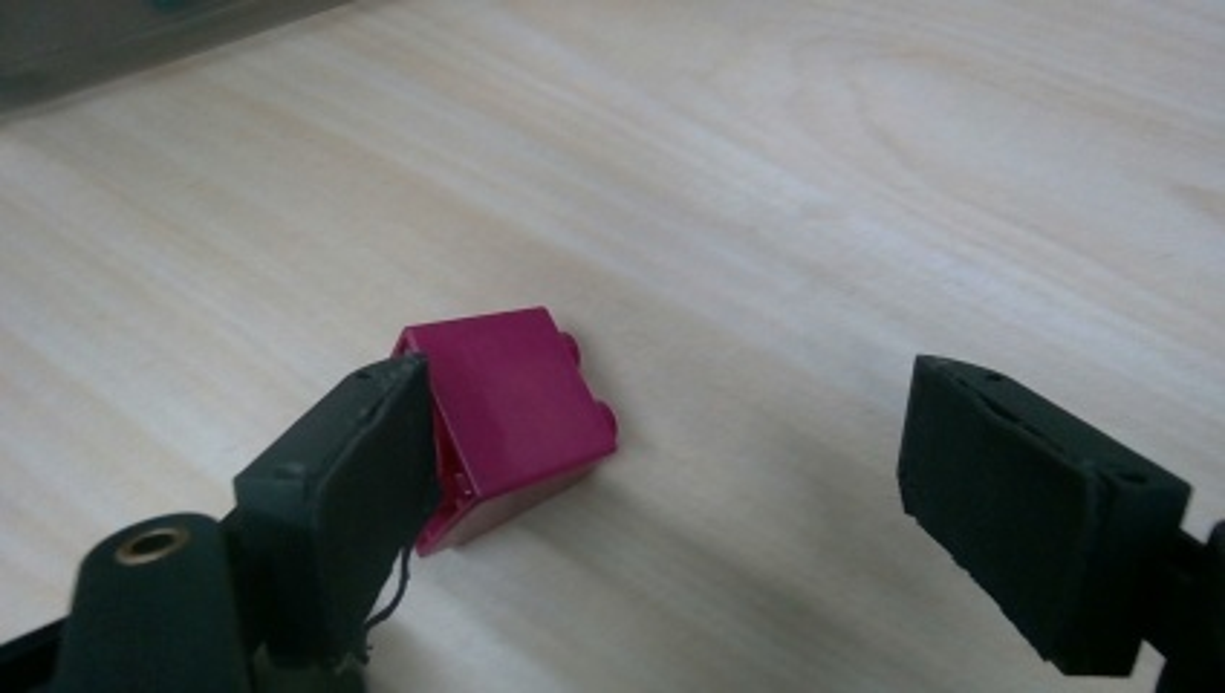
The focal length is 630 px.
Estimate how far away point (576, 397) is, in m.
0.118
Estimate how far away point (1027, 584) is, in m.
0.068
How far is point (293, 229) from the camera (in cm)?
14.9
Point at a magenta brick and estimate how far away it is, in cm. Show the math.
Location: (512, 411)
Edge pixels: (492, 316), (520, 510)
Size in the image = √((520 − 492)² + (510 − 316)²) = 196 px
True size ≈ 3.6 cm
Distance from the camera = focal length × true size ÷ size in the image = 630 × 3.6 ÷ 196 = 11.6 cm
